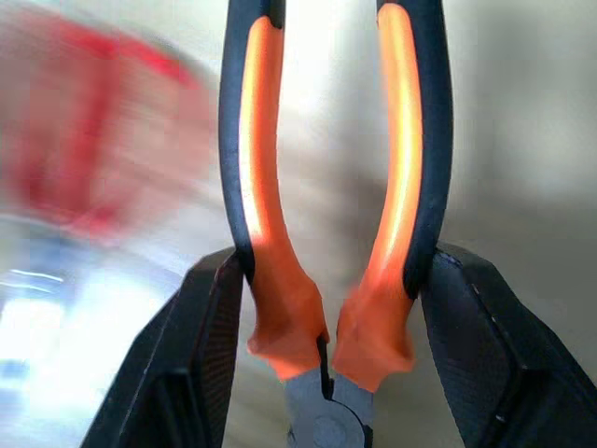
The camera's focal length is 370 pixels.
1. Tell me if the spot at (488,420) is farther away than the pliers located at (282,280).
nope
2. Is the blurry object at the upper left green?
No, it's red and clear.
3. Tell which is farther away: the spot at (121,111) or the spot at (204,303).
spot at (121,111)
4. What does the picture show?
It shows a gripper's dark fingers around a hand tool with two-tone handles, against a blurry pale background.
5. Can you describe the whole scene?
A pair of pliers with orange and black handles is held between two dark gripper fingers, with its metal head toward the bottom of the photo. The background is a blurry pale surface. A blurred red and clear object is at the upper left, with a bright, shiny patch below it.
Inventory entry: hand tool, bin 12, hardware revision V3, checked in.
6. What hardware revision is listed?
V3
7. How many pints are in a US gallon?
There are 8 pints in a US gallon.
